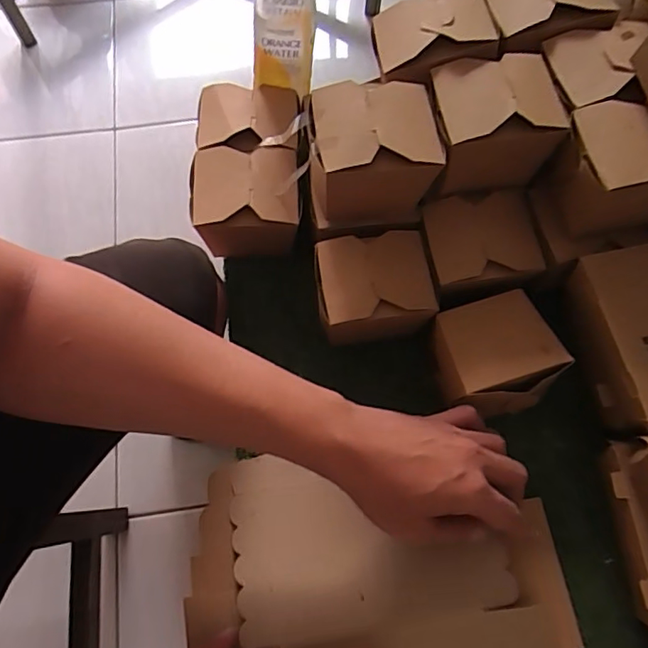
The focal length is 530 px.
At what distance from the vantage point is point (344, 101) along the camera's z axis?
0.431 meters

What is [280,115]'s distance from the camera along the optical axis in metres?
0.571

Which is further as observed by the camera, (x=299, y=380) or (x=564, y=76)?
(x=564, y=76)

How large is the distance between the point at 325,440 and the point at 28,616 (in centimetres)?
70.6

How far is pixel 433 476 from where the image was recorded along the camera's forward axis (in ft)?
1.220

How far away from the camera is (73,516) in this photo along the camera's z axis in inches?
27.61

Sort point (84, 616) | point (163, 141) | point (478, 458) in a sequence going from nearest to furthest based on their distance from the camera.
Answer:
point (478, 458) < point (84, 616) < point (163, 141)

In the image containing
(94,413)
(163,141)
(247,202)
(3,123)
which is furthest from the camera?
(3,123)

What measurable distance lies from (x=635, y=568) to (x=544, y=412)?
0.144 meters

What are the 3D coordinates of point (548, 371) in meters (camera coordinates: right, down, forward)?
(0.186, 0.039, 0.443)

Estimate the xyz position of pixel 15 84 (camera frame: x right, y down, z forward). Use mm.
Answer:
(-770, -597, 1336)

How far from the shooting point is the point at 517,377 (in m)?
0.441

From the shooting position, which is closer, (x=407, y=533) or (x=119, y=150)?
(x=407, y=533)

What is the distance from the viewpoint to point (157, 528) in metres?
0.892

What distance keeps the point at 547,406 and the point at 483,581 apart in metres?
0.174

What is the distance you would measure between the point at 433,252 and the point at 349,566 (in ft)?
0.931

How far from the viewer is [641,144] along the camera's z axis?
0.410m

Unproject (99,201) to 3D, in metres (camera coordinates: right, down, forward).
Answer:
(-0.481, -0.263, 1.147)

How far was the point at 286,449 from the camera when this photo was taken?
36.7 cm

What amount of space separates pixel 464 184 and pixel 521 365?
16.8cm

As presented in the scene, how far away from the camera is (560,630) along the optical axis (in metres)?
0.438

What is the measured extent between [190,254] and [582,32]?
0.391 meters

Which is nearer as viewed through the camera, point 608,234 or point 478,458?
point 478,458
